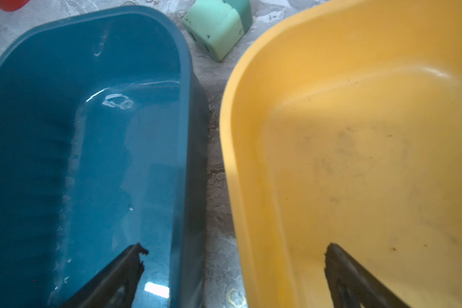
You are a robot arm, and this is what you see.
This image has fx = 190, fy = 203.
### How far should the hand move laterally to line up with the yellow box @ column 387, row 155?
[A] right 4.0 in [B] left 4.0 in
[A] right 4.0 in

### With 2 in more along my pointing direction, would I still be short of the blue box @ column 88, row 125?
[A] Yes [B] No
[A] Yes

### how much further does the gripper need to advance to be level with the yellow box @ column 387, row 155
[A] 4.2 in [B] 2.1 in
[B] 2.1 in

